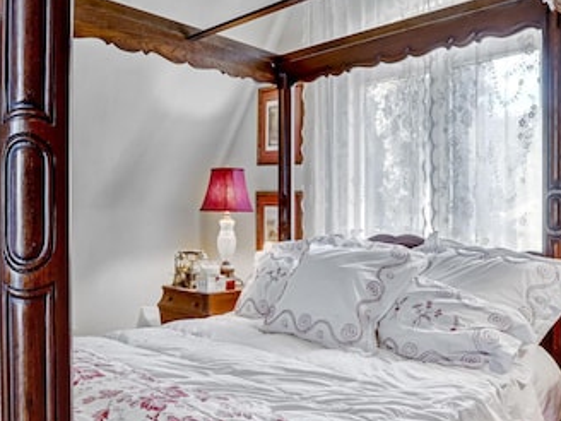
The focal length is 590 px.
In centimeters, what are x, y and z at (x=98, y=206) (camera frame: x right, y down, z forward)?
(-123, -3, 394)

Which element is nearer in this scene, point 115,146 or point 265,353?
point 265,353

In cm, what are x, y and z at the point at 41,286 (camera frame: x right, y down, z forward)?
(-29, 9, 72)

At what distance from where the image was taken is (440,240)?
8.97 feet

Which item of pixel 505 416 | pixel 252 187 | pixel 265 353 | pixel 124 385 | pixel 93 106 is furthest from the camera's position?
pixel 252 187

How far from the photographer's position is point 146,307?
4.12 meters

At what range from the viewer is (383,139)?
11.2ft

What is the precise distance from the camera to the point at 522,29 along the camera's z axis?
2.50m

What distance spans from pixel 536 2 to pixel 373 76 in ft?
3.79

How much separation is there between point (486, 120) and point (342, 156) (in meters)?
0.91

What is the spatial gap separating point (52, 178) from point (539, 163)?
254 cm

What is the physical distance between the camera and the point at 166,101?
3739 millimetres

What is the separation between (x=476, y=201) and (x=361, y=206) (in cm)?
71

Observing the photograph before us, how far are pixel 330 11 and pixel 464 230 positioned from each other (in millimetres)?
1576

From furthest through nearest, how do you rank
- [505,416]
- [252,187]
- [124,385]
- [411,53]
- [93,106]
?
[252,187] > [93,106] > [411,53] > [505,416] > [124,385]

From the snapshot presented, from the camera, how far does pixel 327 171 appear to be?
3.65 m

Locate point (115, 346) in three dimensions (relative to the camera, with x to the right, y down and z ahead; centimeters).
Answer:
(-61, 51, 218)

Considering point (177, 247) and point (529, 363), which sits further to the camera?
point (177, 247)

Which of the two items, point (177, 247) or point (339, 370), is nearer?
point (339, 370)

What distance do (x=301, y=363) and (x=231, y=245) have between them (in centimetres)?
198

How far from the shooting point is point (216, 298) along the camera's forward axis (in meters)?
3.59

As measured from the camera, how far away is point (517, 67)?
2.85 meters

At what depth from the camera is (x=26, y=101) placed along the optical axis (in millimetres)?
714
